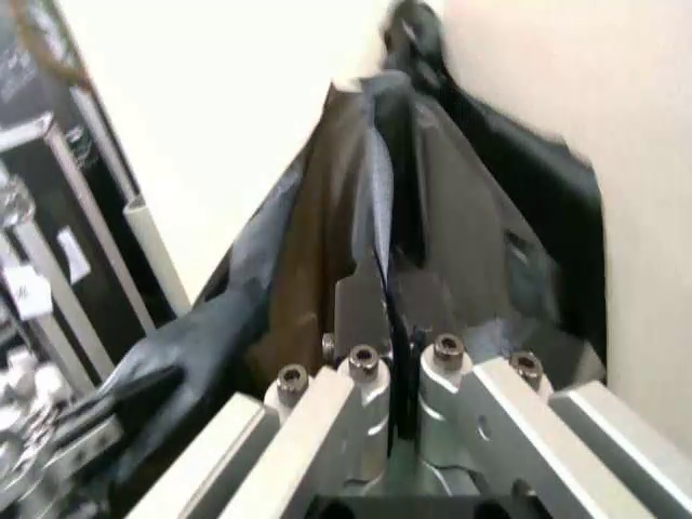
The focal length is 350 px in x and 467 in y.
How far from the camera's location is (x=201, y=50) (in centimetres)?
49.7

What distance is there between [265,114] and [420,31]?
245 millimetres

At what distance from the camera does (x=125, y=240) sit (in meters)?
1.17

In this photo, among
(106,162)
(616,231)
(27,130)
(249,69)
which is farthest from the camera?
(106,162)

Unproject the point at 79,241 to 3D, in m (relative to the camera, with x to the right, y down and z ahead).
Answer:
(-0.743, -0.044, 0.982)

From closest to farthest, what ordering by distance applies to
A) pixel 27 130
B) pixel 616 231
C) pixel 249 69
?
pixel 616 231
pixel 249 69
pixel 27 130

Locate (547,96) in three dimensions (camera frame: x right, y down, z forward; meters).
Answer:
(0.195, -0.118, 0.330)

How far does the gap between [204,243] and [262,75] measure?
1.013 ft

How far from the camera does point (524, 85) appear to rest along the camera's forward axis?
0.34m

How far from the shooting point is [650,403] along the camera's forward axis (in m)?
0.40

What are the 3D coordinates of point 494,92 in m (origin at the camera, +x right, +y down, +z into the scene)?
(0.153, -0.128, 0.349)

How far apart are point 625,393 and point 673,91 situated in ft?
0.84

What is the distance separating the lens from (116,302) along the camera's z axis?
1061mm

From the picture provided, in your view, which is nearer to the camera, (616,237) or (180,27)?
(616,237)

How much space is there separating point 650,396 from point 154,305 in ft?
4.45

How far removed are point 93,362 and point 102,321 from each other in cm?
9.1

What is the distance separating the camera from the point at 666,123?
0.976 feet

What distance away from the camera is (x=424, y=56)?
328 millimetres

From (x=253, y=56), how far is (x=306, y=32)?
0.09m

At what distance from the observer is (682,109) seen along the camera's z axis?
0.29 metres

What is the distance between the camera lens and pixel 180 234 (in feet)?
2.32

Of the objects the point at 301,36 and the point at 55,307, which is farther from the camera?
the point at 55,307

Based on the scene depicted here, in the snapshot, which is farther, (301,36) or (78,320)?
(78,320)
